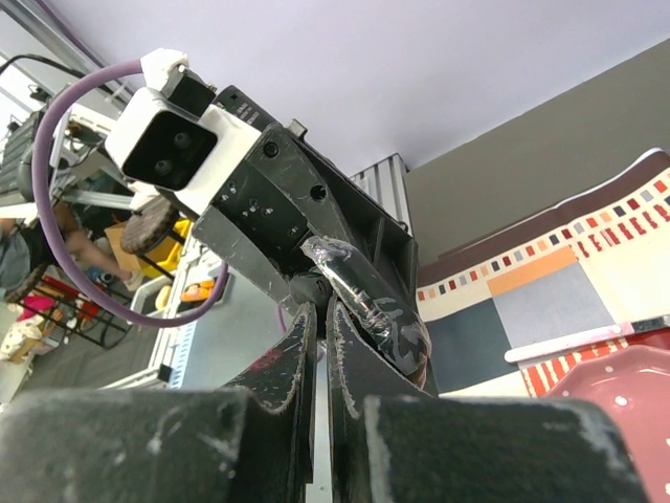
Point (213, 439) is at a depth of 3.2 cm.
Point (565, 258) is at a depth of 44.7 cm.
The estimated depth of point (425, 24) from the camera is 56.9 cm.
